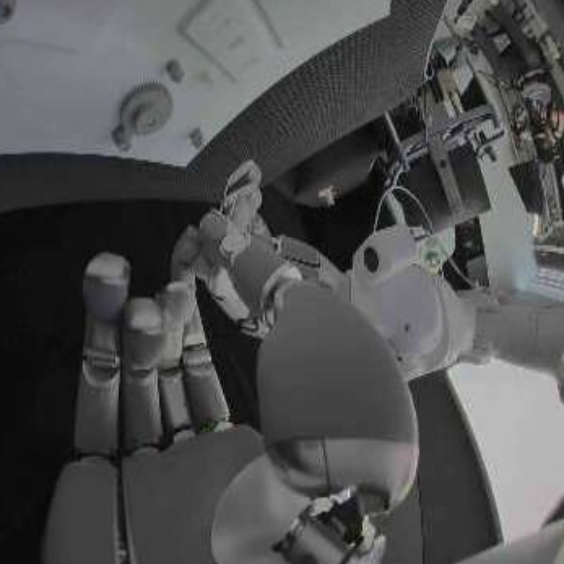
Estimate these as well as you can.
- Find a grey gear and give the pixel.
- [145, 108]
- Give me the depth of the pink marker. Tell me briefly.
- I don't see any pink marker in this image.
